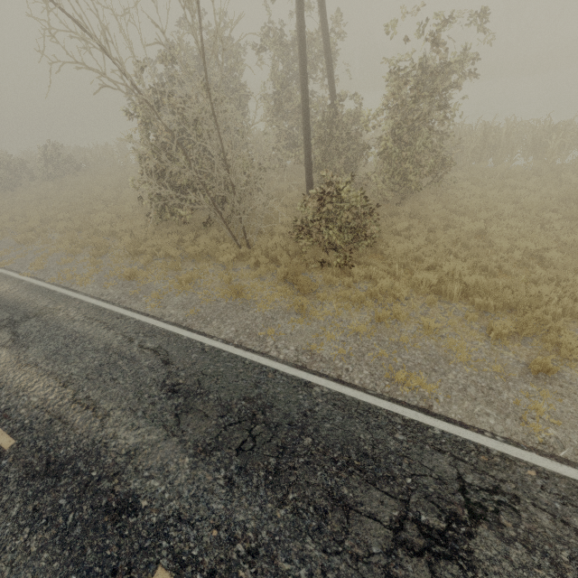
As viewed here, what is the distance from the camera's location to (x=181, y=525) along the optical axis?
14.1 ft

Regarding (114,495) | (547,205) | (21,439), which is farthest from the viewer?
(547,205)

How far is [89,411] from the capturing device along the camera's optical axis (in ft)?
19.7

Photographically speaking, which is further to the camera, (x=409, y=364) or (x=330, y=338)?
(x=330, y=338)

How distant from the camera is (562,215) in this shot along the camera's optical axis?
30.3 ft

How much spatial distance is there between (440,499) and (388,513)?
2.54 feet

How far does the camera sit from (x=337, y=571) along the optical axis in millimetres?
3697

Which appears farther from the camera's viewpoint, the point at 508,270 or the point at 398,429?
the point at 508,270

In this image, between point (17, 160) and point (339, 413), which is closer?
point (339, 413)

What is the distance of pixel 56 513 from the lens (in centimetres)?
462

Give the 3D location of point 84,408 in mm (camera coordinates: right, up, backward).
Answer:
(-4299, -2515, -6074)

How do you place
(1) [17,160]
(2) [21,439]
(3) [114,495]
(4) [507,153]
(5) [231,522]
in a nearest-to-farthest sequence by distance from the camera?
(5) [231,522]
(3) [114,495]
(2) [21,439]
(4) [507,153]
(1) [17,160]

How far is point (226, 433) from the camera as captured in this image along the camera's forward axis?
528cm

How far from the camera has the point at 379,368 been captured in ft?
20.3

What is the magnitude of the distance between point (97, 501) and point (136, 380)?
231 cm

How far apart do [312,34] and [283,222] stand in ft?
24.0

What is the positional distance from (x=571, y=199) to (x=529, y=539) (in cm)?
1135

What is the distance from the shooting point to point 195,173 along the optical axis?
8883 millimetres

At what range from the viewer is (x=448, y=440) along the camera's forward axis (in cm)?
478

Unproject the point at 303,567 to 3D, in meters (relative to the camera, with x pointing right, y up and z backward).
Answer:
(0.19, -3.63, -3.76)

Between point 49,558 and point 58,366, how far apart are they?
4190 millimetres

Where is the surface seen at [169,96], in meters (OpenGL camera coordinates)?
(-3.78, 6.09, -9.12)

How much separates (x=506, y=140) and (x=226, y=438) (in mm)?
17152
